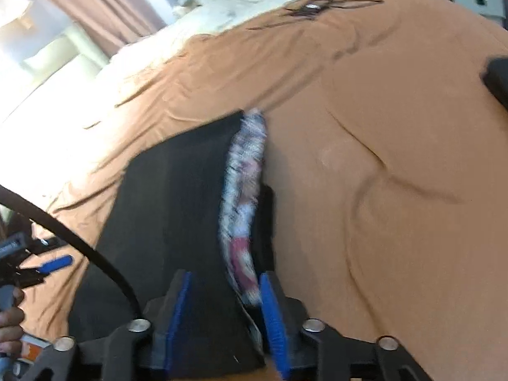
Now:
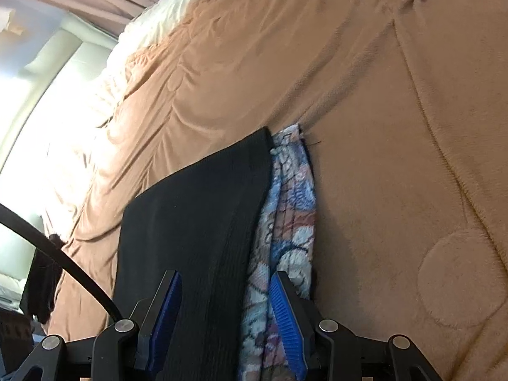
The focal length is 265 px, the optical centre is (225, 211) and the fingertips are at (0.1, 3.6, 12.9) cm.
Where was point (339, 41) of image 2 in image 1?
[289, 76]
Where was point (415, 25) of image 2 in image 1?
[336, 68]
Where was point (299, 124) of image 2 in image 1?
[260, 110]
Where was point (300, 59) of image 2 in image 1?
[264, 83]
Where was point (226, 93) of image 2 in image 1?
[212, 101]
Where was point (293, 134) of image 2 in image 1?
[256, 114]
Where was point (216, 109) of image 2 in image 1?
[203, 111]
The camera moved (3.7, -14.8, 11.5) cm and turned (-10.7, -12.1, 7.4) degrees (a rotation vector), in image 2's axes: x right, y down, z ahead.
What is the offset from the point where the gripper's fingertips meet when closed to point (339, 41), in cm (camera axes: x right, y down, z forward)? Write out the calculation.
Match in image 1: (289, 76)
Lens distortion: large, but it mostly cancels out here
Corrected for the turn = (289, 76) rotated by (10.7, 12.1, -7.4) degrees = (340, -21)
Shift in y = -21 − 41 = -62 px
Pixels from centre = -21 − 211 = -232 px
Depth = (focal length × move down − pixels from centre × move ahead) ÷ shift = (265 × (-14.8) − (-232) × 11.5) ÷ (-62) = (-3922 − (-2668)) ÷ (-62) = -1254 ÷ (-62) = 20.2 cm
Right of the camera ≈ 11.2 cm
Down from the camera ≈ -16.6 cm
From the fingertips = (right, down, depth) − fingertips = (11.2, -16.6, 20.2) − (0.1, 3.6, 12.9) = (11.1, -20.2, 7.3) cm
Would the fingertips close on that exact spot? no
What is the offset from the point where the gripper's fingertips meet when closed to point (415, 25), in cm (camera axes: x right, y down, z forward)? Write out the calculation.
Match in image 1: (336, 68)
Lens distortion: too large to triangulate
Depth ≈ 14.4 cm
Right of the camera ≈ 17.0 cm
Down from the camera ≈ -16.6 cm
From the fingertips = (right, down, depth) − fingertips = (17.0, -16.6, 14.4) − (0.1, 3.6, 12.9) = (16.9, -20.2, 1.5) cm
Would the fingertips close on that exact spot? no
